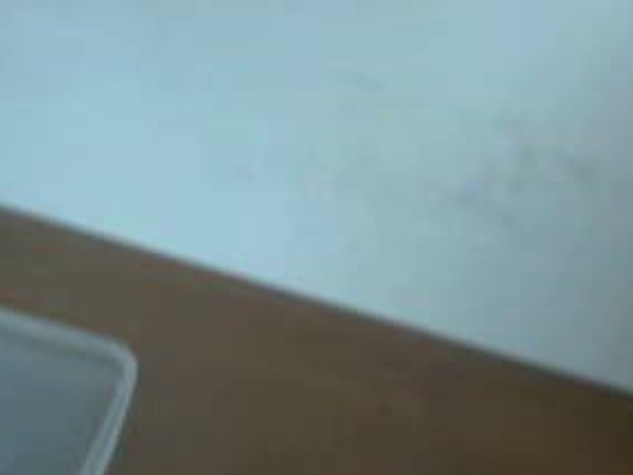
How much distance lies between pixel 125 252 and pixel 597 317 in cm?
43.2

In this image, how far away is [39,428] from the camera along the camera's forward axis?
38.2 centimetres

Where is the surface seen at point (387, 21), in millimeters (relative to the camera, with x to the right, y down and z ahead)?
(56, -174, 591)

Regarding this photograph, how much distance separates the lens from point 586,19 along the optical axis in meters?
0.577

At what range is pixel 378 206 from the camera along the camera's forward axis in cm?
65.1

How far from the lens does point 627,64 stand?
588 mm

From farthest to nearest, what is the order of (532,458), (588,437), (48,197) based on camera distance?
(48,197) → (588,437) → (532,458)

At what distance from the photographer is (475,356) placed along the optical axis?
67.9 cm

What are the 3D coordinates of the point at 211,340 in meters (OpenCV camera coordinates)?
(-0.084, 0.081, 0.580)

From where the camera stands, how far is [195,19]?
602 mm

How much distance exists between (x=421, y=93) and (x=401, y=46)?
43 mm

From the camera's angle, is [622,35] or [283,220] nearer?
[622,35]

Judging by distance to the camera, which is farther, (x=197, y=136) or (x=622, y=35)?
(x=197, y=136)

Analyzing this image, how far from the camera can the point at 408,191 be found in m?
0.643

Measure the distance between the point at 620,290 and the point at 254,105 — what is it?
0.360 m

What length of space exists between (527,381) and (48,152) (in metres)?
0.476

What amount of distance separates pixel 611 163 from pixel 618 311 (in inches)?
5.44

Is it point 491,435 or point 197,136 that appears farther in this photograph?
point 197,136

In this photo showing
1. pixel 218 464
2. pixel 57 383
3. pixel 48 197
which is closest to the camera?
pixel 57 383

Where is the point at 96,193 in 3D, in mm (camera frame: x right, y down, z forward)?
(-203, -41, 665)

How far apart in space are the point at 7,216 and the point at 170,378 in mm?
257

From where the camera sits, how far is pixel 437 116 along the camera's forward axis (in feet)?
2.024

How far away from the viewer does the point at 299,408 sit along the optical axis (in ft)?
1.754
